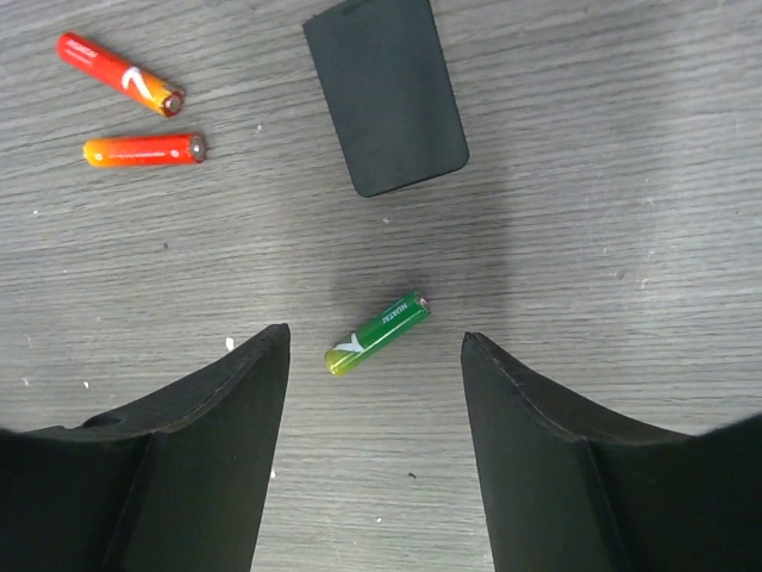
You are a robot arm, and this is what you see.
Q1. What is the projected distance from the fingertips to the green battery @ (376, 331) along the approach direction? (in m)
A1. 0.008

